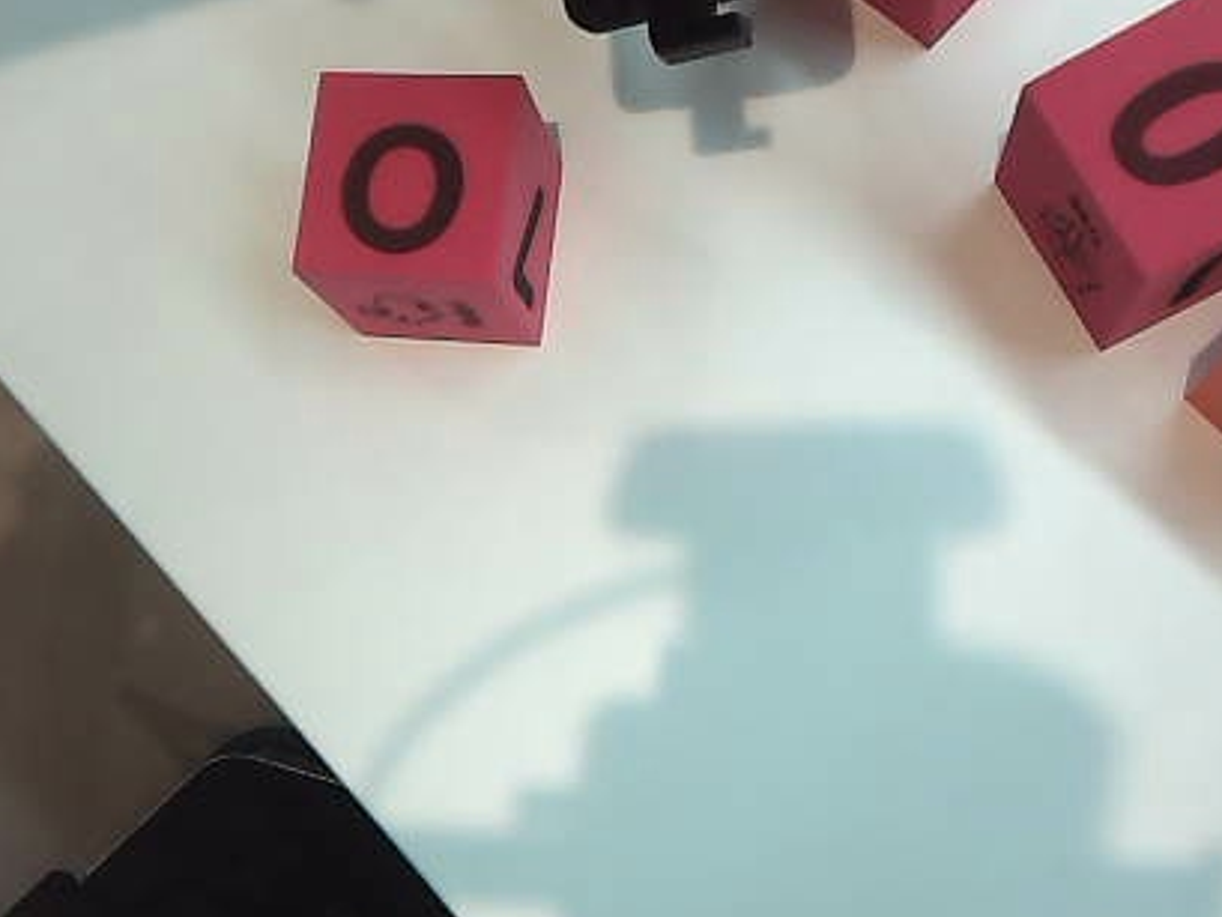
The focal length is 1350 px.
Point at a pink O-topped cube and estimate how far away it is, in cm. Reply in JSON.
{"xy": [428, 207], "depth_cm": 31.5}
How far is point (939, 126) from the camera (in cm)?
34.2
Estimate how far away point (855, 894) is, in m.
0.32
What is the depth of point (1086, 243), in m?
0.30
